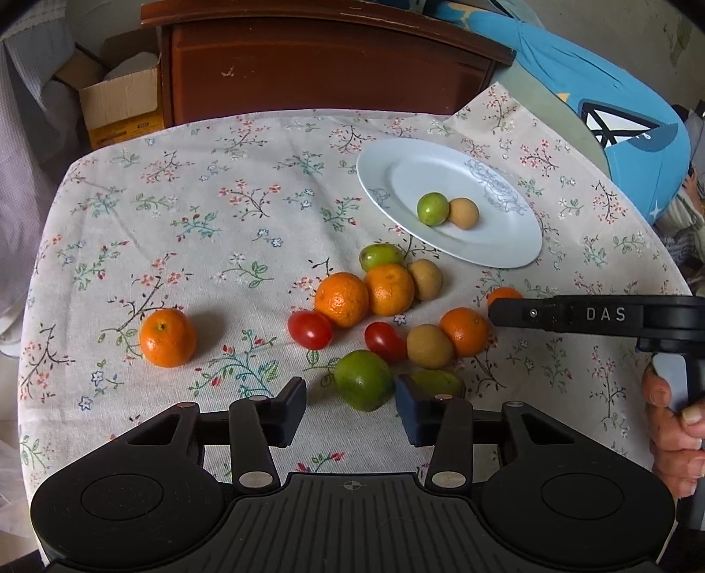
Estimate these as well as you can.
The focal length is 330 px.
the floral cloth at (176, 229) distance from lens ... 23 centimeters
pixel (474, 39) distance from viewpoint ... 31 centimeters
camera depth of the polished reddish wooden cabinet at (326, 66) ... 32 centimeters
